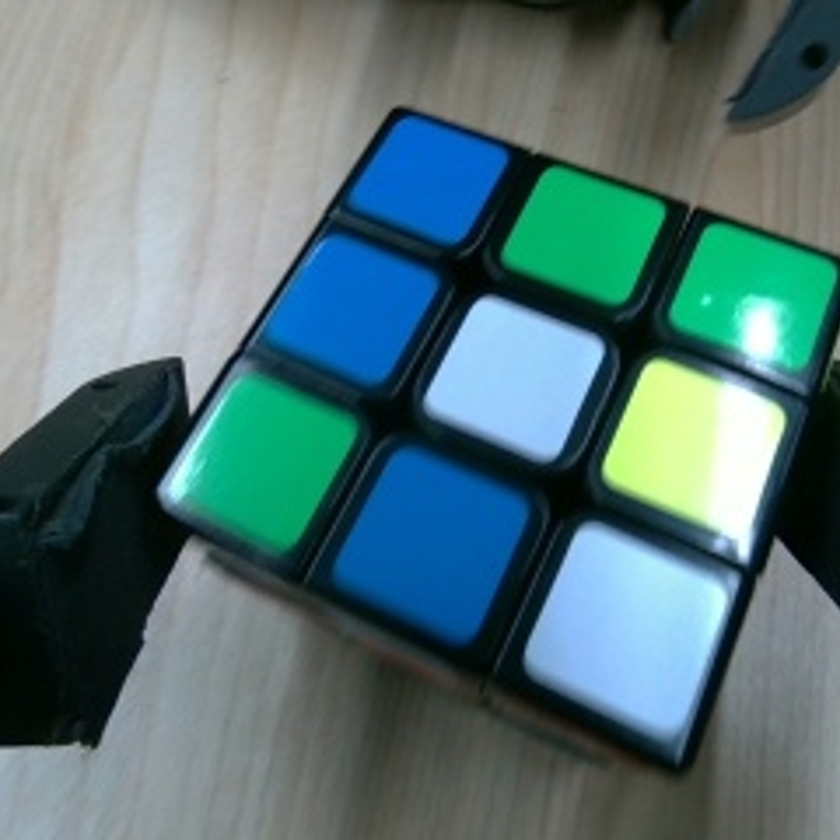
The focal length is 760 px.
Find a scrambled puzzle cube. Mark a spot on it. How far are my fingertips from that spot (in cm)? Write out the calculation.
Where the fingertips would meet: at (502, 433), depth ≈ 11.2 cm
Scrambled puzzle cube: at (481, 463), depth ≈ 6.7 cm
Forward = object depth − fingertip depth = 6.7 − 11.2 = -4.5 cm
Right of the fingertips ≈ -0.6 cm
Down from the fingertips ≈ 0.2 cm
Distance = √(forward² + right² + down²) = √((-4.5)² + (-0.6)² + 0.2²) = 4.5 cm
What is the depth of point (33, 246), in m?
0.154
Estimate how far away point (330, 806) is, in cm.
11.3
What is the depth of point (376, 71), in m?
0.169
